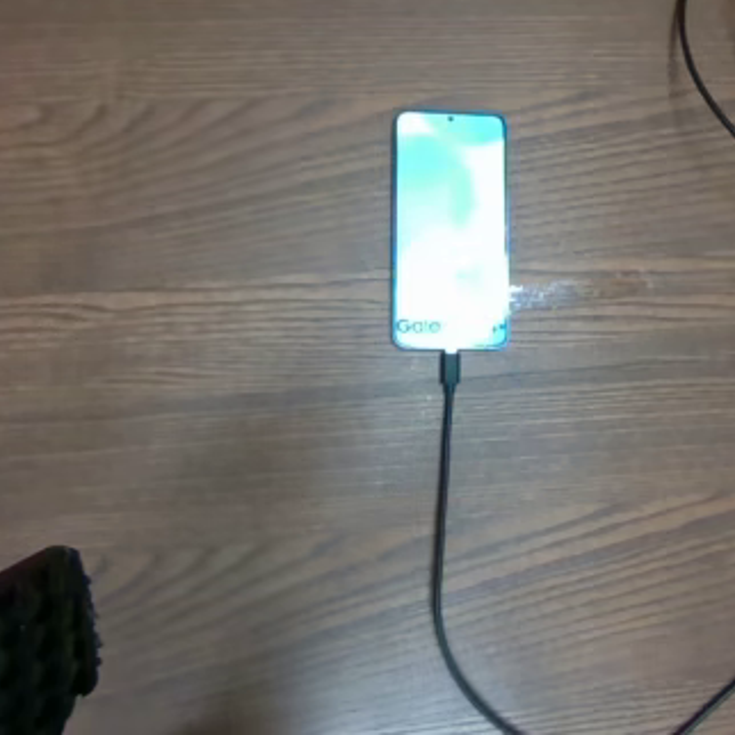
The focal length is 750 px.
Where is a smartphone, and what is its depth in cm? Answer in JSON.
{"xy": [450, 144], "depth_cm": 49.0}
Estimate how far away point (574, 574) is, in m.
0.479
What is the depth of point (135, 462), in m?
0.452
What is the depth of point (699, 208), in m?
0.518
